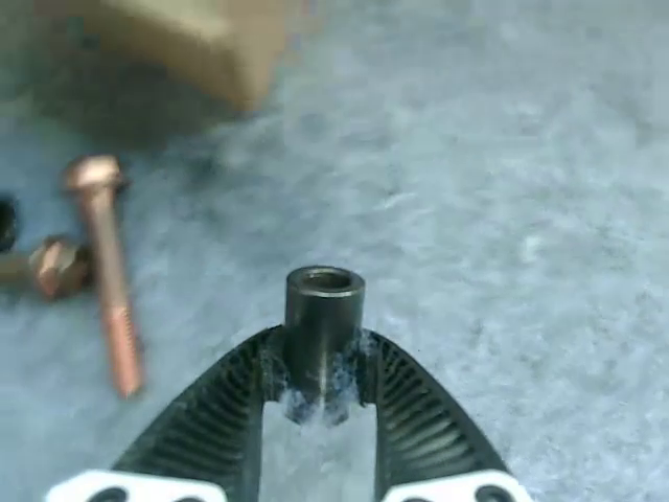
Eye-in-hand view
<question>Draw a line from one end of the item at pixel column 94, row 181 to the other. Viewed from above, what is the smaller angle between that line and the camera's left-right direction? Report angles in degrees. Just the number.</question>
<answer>79</answer>
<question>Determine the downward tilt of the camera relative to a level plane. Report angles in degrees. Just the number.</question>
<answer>87</answer>
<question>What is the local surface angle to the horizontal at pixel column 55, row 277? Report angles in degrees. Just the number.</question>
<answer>33</answer>
